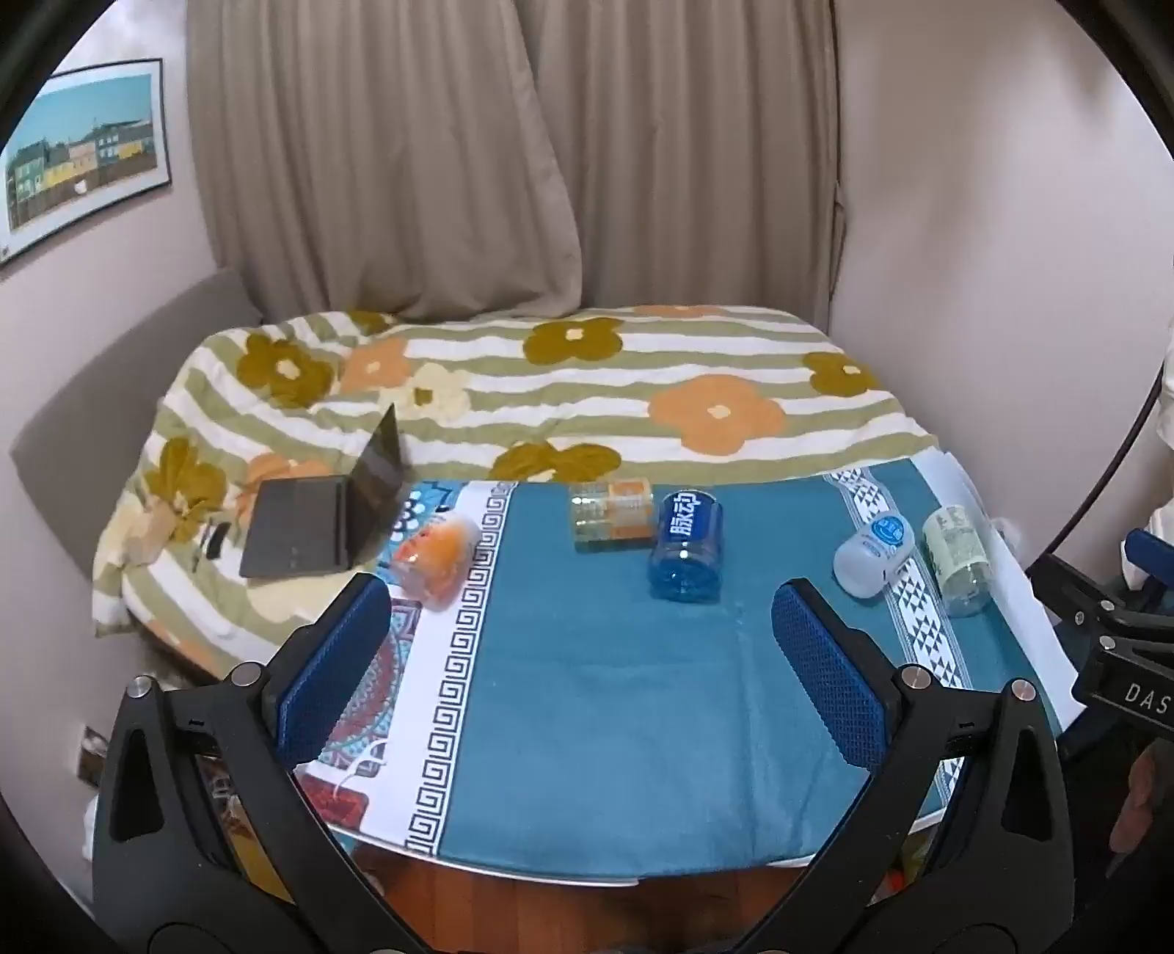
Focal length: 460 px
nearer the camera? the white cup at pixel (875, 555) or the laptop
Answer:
The white cup
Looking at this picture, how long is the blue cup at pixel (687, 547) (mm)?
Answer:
103 mm
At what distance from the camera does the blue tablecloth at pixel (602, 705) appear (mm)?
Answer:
317 mm
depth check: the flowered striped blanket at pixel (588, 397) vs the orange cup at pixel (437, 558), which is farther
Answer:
The flowered striped blanket
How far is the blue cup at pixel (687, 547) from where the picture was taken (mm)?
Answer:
361 mm
